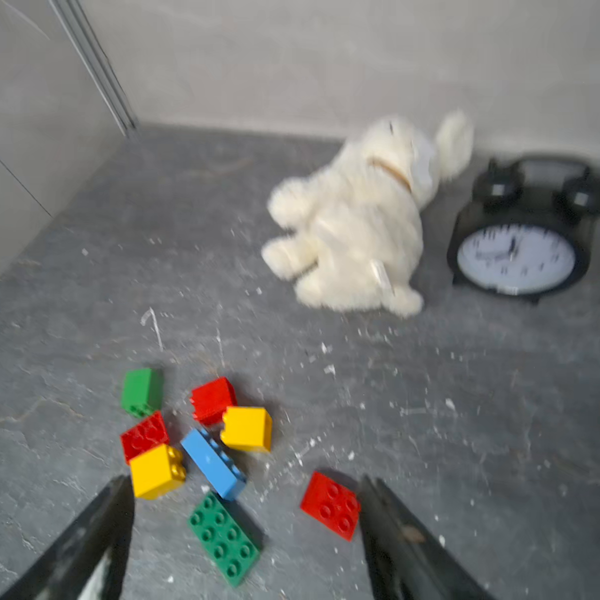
Query: If the gripper pushed the white plush toy sideways away from itself, which way would the white plush toy slide, left or right, from the camera's view?
Result: right
Query: In the camera's view, which way would the white plush toy need to slide to line up with the green brick at (231, 548): right or left?
Result: left
Query: Which of the white plush toy or the green brick at (231, 548) leaves more empty space between itself and the bottom of the image?
Result: the white plush toy
